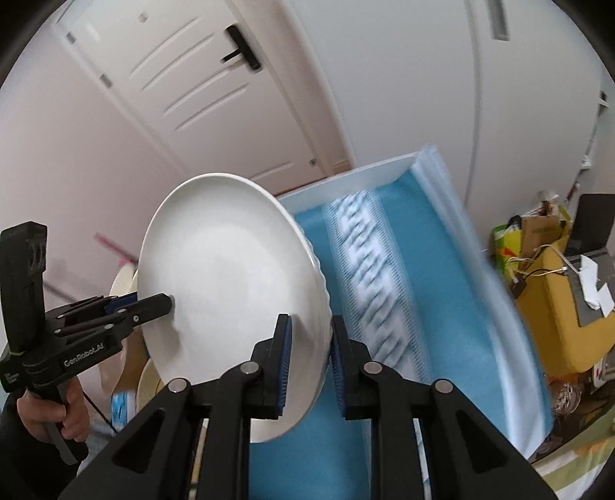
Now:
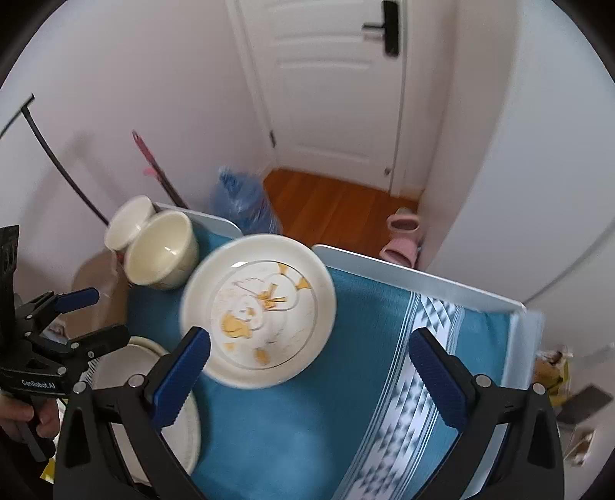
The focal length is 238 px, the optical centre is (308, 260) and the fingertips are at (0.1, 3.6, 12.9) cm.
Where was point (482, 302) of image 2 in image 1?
[386, 174]
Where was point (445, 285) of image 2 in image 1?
[346, 181]
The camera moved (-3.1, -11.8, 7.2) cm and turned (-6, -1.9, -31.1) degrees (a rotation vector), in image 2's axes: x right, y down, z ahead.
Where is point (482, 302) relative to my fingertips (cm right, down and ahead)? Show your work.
In image 1: (386, 174)
Lens distortion: too large to triangulate
Depth by eye ≈ 20.5 cm
Right of the camera ≈ 18.9 cm
Down from the camera ≈ 4.7 cm
Offset = (right, down, depth) − fingertips = (18.9, 4.7, 20.5) − (0.1, 3.6, 12.9) = (18.8, 1.1, 7.6) cm
Between the fingers? no
